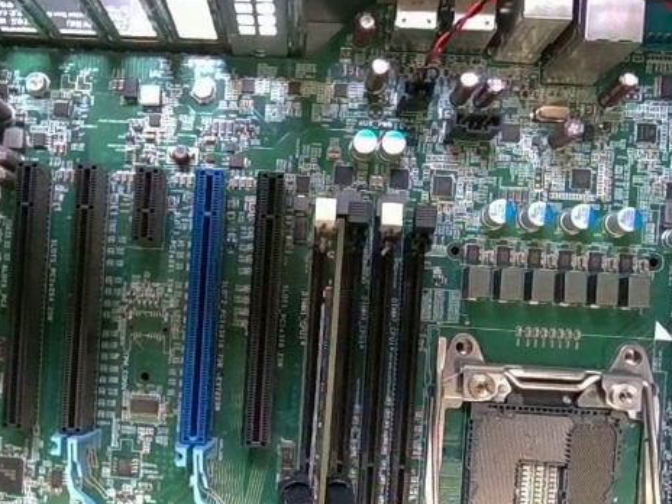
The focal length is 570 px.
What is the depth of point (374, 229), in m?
0.189
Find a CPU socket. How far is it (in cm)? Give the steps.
Location: (540, 475)
Endpoints: (426, 463), (659, 477)
Size in pixels = sqrt((659 - 426)^2 + (477 - 463)^2) = 233 px
Actual size ≈ 7.6 cm
Depth = focal length * actual size / size in pixels = 570 * 7.6 / 233 = 18.6 cm
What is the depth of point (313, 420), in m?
0.192
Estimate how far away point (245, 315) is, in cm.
19.4
